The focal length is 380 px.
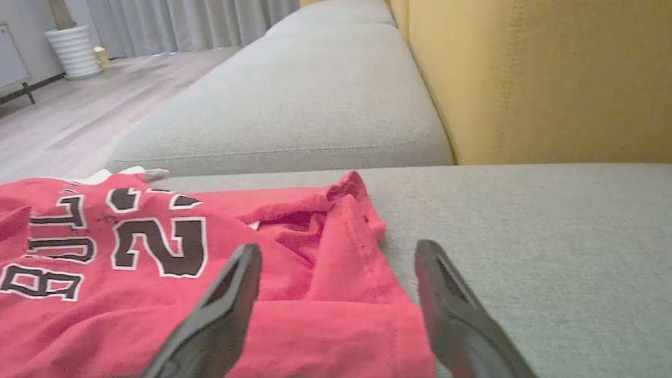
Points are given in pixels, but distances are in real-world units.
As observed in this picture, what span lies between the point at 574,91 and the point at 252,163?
0.416 m

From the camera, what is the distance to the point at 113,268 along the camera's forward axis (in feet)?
0.846

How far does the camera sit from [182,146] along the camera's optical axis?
0.589m

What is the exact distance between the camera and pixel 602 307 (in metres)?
0.201

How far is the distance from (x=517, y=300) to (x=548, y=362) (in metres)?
0.040

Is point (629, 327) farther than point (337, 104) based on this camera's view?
No

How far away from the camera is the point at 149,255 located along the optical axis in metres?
0.259

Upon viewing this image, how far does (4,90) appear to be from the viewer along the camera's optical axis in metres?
2.273

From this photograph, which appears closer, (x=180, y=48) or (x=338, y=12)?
(x=338, y=12)

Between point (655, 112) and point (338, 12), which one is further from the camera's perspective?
point (338, 12)

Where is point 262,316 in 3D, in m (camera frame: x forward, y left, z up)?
(0.183, 0.037, -0.063)

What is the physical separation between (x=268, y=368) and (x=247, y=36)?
381.8cm

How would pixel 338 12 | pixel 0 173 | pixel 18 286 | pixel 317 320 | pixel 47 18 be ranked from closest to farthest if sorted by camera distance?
pixel 317 320, pixel 18 286, pixel 0 173, pixel 338 12, pixel 47 18

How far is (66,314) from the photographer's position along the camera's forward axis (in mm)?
211

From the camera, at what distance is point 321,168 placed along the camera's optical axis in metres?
0.553

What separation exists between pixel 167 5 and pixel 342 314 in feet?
13.330

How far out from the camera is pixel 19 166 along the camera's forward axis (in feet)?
5.080

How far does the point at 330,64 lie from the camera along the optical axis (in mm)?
829

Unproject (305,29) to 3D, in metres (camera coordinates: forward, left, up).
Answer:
(1.369, 0.106, 0.547)

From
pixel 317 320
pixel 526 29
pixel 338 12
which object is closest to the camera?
pixel 317 320

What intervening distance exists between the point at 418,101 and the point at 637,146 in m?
0.320

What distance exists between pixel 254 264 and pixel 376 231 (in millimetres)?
156

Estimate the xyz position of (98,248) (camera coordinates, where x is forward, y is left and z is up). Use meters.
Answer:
(0.273, 0.174, -0.043)
